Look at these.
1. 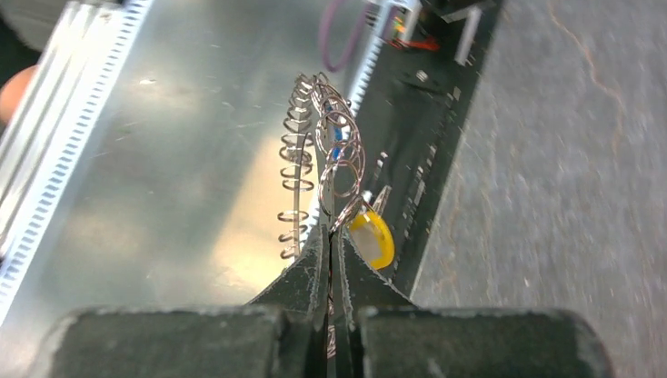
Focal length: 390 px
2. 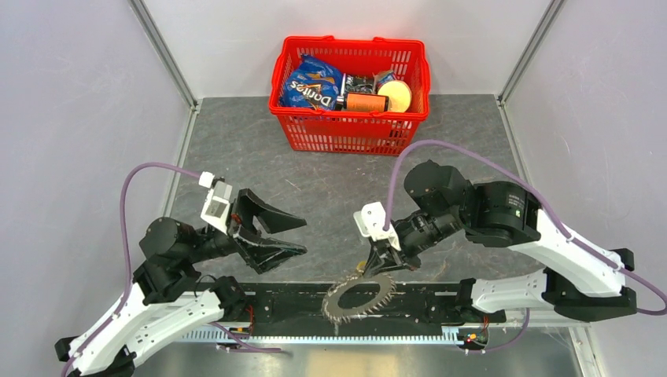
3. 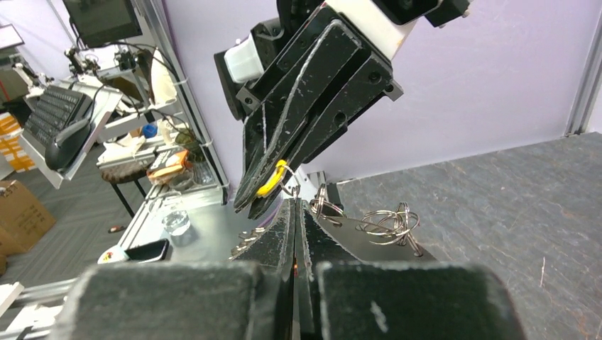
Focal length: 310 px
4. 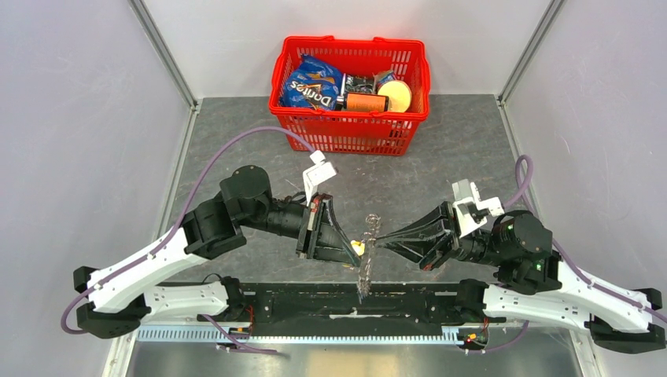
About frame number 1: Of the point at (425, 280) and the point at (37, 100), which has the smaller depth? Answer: the point at (425, 280)
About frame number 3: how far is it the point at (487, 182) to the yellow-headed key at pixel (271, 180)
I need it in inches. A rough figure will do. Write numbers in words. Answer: twenty-nine inches
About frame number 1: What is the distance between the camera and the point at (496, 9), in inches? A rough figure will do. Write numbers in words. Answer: twenty-one inches
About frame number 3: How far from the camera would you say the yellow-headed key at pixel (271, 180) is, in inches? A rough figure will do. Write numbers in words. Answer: seven inches
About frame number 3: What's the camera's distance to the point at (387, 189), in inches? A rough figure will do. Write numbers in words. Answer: thirty-one inches
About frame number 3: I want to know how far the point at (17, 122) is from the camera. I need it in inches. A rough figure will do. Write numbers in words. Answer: one hundred forty-five inches
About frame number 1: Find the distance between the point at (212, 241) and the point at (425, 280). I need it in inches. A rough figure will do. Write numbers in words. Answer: eleven inches
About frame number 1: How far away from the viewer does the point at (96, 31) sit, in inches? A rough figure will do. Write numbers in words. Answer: twenty-three inches
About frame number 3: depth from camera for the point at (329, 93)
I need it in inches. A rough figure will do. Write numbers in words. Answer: eight inches
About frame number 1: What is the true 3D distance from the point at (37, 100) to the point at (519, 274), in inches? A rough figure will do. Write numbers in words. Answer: twenty-eight inches
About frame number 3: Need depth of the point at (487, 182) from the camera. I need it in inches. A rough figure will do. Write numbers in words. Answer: twenty-nine inches
